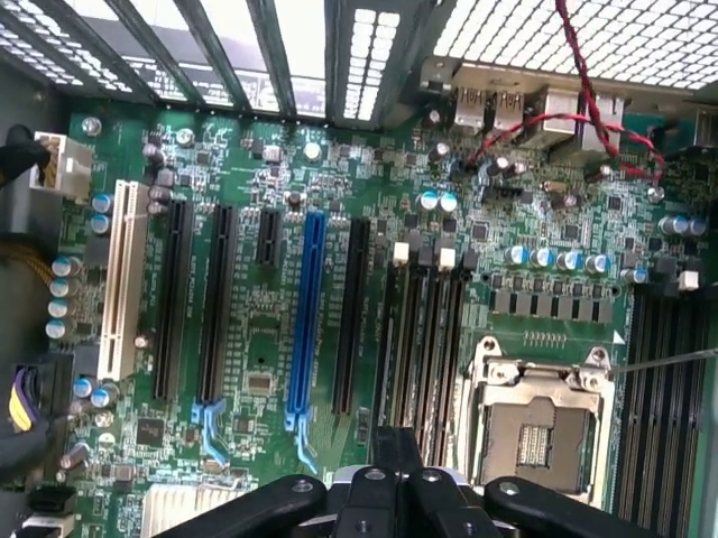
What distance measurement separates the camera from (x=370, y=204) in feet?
0.69

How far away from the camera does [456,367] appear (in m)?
0.21

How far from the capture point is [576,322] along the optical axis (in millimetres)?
217

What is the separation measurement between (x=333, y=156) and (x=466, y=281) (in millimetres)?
85

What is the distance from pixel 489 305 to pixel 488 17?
0.12 m

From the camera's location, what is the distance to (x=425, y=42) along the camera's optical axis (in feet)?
0.54

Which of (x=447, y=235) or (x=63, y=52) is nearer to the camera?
(x=63, y=52)

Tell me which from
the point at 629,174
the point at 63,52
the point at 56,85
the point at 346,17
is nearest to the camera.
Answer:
the point at 346,17

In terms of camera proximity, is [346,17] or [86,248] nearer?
[346,17]

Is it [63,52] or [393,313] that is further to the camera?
[393,313]

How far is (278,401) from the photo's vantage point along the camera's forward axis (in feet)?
0.68

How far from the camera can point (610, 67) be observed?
169 mm

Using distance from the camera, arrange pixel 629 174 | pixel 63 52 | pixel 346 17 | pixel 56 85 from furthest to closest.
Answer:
pixel 629 174 → pixel 56 85 → pixel 63 52 → pixel 346 17

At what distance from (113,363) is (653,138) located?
0.27 meters

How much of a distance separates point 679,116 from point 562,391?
13.8 cm

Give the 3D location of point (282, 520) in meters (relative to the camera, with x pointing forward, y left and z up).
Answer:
(0.083, 0.014, -0.047)

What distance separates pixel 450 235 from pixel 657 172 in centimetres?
11.1

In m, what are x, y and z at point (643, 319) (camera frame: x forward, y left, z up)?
(0.215, -0.140, -0.023)

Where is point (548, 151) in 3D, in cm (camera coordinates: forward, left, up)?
(21.4, -9.3, 6.0)

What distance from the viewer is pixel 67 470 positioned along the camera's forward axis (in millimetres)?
191

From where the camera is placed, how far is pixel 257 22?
0.12 m

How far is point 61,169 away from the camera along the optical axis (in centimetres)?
17.7

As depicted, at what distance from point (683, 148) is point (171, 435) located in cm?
27.1
